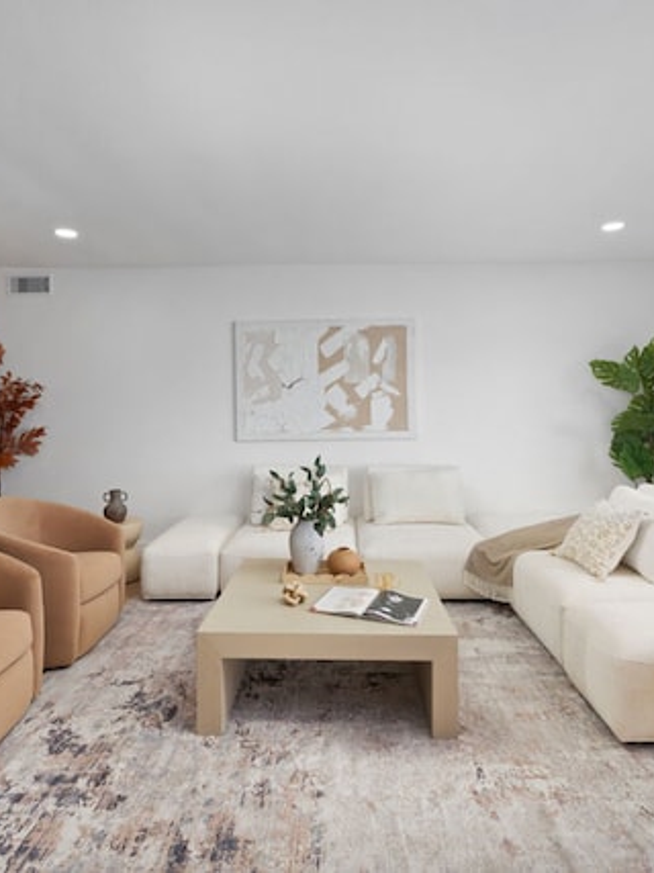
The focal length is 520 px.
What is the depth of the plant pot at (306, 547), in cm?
264.6
